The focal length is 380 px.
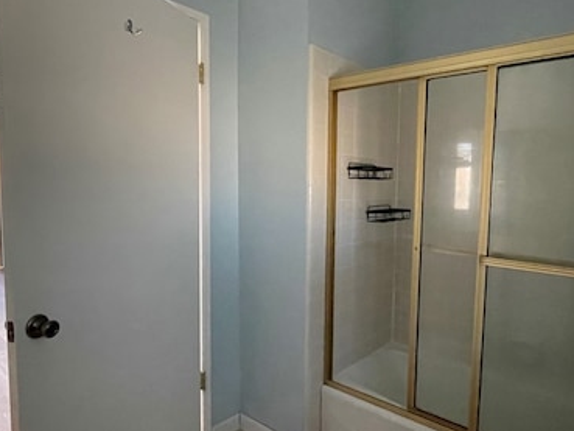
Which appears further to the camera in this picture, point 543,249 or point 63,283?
point 543,249

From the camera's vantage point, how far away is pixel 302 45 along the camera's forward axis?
1.76 meters

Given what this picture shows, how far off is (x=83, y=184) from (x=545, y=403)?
7.21 ft

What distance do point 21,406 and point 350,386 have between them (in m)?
1.37

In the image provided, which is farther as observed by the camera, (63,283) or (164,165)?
(164,165)

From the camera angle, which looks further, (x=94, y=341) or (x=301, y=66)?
(x=301, y=66)

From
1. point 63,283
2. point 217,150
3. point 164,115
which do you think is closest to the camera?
point 63,283

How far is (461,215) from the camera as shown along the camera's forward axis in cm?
227

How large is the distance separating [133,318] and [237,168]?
0.90m

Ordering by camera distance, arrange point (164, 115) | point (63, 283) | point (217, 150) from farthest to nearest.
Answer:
point (217, 150) > point (164, 115) > point (63, 283)

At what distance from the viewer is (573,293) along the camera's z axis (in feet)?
5.71

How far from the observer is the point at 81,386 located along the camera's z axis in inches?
51.2

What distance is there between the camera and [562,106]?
5.70 ft

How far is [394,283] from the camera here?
248 cm

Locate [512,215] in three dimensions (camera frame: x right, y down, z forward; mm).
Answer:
(1036, 0, 1708)

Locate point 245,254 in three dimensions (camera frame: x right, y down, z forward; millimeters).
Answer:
(-219, 209, 2058)

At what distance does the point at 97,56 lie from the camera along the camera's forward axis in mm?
1296

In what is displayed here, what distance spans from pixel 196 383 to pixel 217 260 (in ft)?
1.96

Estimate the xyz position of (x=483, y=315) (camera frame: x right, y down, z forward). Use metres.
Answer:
(0.84, 0.42, 1.59)

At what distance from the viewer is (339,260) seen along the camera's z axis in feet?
6.56

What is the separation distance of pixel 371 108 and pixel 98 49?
1.35 meters

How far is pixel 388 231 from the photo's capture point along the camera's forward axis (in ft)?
7.88

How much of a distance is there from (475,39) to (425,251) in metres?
1.24
